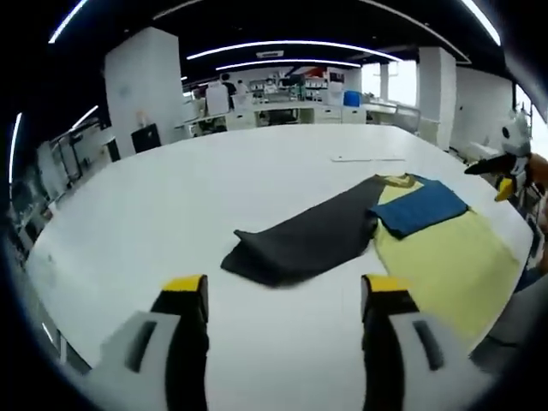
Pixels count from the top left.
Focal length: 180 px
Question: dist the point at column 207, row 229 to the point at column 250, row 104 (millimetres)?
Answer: 2256 mm

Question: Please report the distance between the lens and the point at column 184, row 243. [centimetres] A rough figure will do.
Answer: 28 cm

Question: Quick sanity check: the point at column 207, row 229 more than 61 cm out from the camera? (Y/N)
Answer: N

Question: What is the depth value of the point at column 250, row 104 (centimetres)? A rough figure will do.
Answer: 211 cm

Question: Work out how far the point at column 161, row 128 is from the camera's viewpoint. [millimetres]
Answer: 1933 mm

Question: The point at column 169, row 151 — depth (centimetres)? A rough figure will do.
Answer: 83 cm

